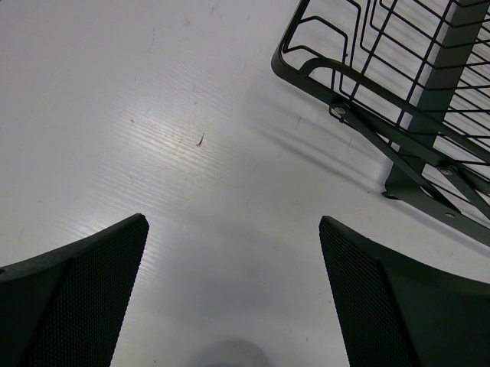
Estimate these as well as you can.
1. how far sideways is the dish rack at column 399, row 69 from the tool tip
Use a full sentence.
Centering the tool tip on the dish rack at column 399, row 69 calls for a sideways translation of 18.4 cm right.
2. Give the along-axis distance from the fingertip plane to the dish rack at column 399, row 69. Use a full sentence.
Projected onto the approach axis, the distance from the fingertips to the dish rack at column 399, row 69 comes to 24.6 cm.
